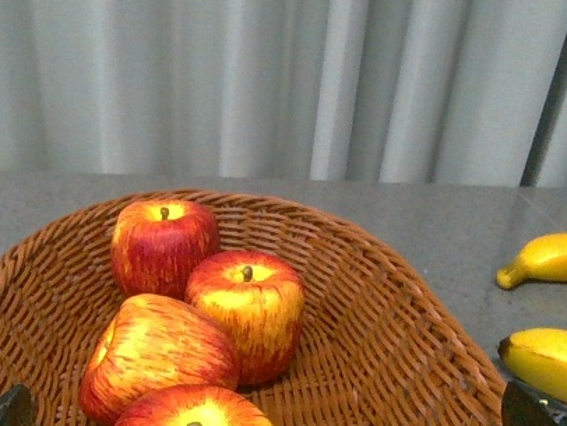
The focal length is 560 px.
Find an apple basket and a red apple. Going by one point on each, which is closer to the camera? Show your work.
Apple basket: pixel (383, 408), depth ~ 28.3 cm
Red apple: pixel (162, 238), depth ~ 32.5 cm
Comparison: 28.3 < 32.5
Answer: apple basket
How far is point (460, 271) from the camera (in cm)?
45.9
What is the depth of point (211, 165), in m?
0.663
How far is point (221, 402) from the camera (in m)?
0.209
